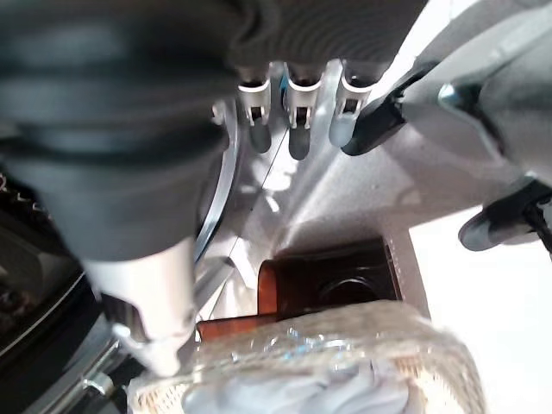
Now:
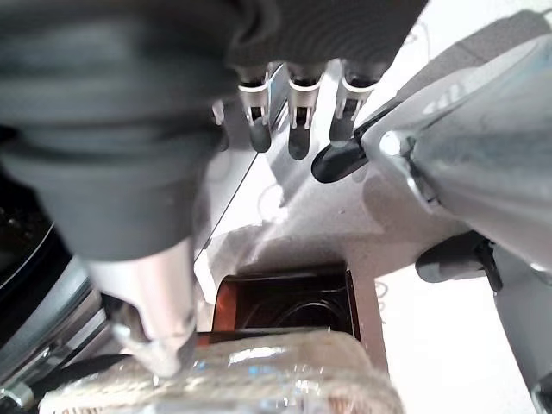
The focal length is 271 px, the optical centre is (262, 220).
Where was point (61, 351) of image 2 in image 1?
hidden
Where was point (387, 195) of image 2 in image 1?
[423, 164]
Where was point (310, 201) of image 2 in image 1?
[342, 178]
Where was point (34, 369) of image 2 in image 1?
[109, 360]
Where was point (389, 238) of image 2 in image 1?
[427, 208]
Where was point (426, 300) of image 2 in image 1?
[471, 268]
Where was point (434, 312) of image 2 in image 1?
[479, 280]
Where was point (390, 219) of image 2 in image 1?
[427, 189]
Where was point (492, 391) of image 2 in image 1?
[544, 353]
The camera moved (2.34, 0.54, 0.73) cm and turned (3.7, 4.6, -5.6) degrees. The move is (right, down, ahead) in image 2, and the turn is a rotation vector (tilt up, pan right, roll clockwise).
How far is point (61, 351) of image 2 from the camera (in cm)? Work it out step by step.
Same point in image 1: hidden, so can't triangulate
Estimated depth: about 29.8 cm
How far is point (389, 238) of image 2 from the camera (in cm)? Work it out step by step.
Same point in image 1: (427, 208)
Lens distortion: small
Without the rotation = (427, 208) rotated by (-3.7, -4.6, 5.6) degrees = (398, 240)
Shift in x = 398 - 389 = 9 px, too small to triangulate
Estimated depth: about 56.9 cm
